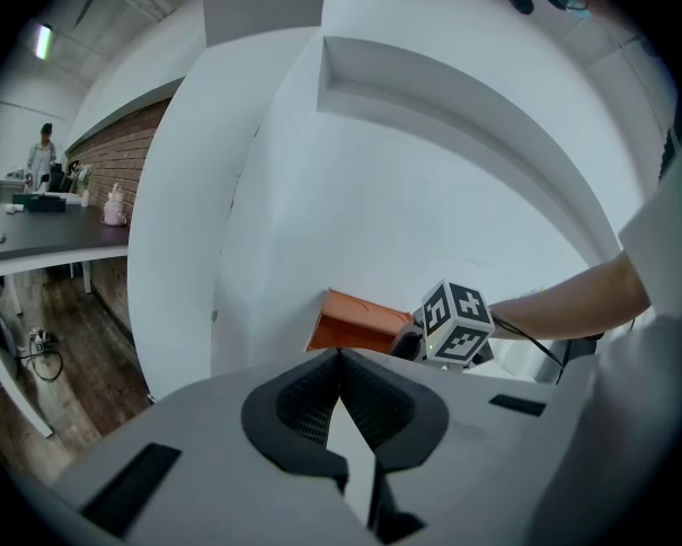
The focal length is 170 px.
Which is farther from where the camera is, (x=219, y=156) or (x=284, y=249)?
(x=284, y=249)

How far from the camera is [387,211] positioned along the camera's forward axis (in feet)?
1.452

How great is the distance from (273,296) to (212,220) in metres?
0.291

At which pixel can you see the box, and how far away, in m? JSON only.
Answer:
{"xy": [354, 325], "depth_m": 0.361}

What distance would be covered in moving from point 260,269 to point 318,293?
0.181 m

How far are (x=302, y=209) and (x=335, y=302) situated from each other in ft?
0.896

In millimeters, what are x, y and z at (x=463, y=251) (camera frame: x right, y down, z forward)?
(370, -64, 448)

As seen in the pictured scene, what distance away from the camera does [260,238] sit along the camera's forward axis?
404 millimetres

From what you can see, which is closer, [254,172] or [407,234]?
[254,172]

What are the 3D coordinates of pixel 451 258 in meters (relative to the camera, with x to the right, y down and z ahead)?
(0.327, -0.040, 0.454)

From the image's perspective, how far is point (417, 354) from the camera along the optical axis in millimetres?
251

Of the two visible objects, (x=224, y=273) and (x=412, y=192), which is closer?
(x=224, y=273)

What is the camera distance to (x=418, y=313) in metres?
0.251

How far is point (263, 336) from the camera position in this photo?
0.526m

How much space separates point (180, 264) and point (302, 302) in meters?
0.329

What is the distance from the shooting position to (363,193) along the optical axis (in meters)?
0.437

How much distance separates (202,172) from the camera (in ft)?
0.775

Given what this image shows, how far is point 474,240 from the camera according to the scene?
0.440m
